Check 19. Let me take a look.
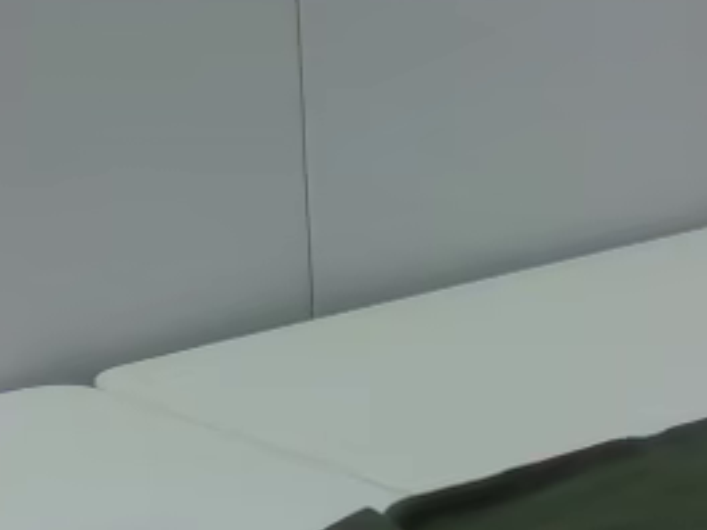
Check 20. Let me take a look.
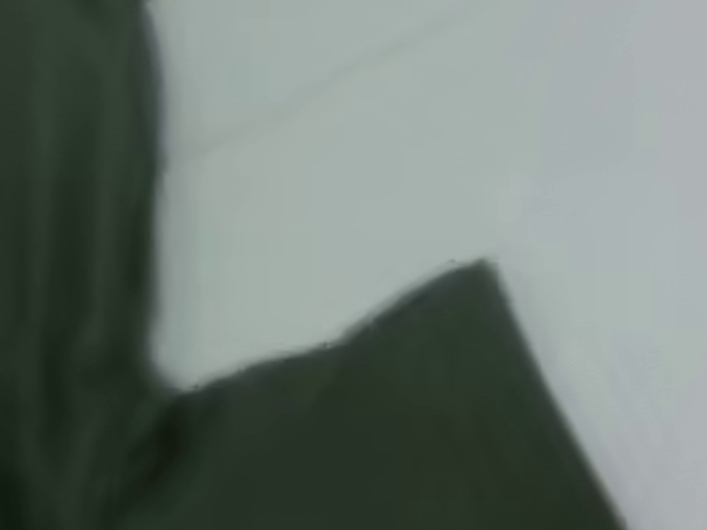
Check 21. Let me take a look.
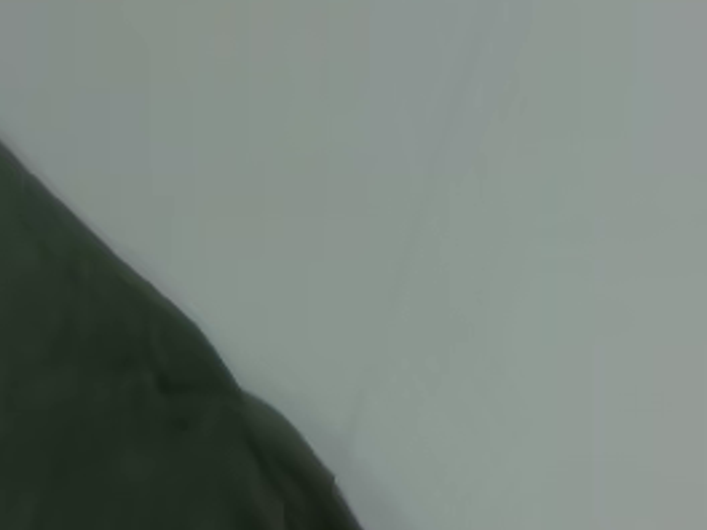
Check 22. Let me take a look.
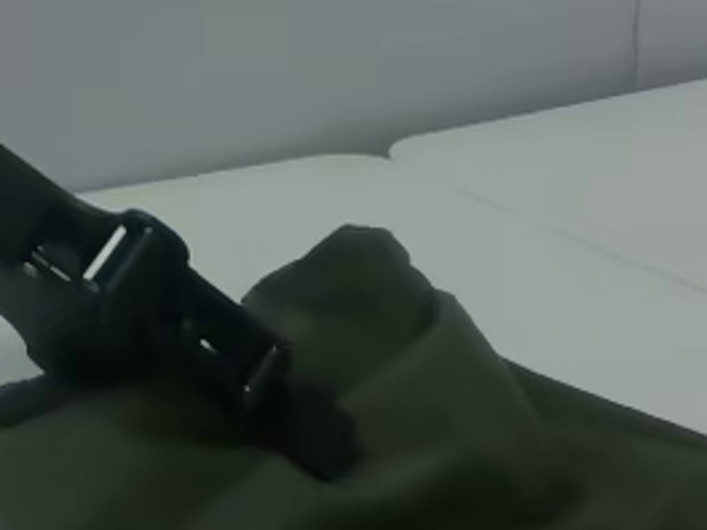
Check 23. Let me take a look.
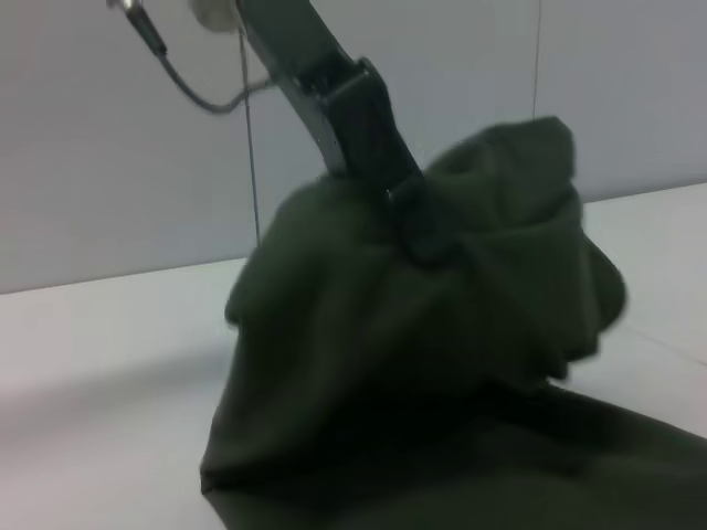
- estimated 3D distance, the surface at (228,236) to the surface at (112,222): 124 mm
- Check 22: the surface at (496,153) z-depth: 836 mm
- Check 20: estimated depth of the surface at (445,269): 358 mm
